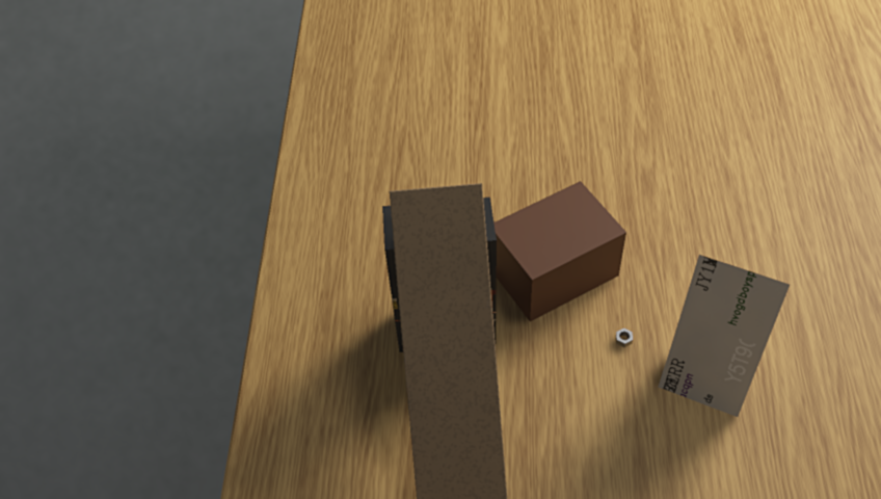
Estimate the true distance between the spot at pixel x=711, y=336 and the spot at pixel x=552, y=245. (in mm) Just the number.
109
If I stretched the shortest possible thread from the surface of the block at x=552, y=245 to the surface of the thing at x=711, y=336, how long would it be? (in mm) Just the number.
64
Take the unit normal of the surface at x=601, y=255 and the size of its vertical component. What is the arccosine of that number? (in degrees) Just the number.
90
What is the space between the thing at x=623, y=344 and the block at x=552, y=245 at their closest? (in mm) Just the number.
36
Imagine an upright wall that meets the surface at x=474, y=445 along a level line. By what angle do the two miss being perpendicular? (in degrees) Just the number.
43
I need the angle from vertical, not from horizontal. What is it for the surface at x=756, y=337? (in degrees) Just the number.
15
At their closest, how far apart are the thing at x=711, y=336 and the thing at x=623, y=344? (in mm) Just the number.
24
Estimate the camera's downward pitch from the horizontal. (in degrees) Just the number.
52
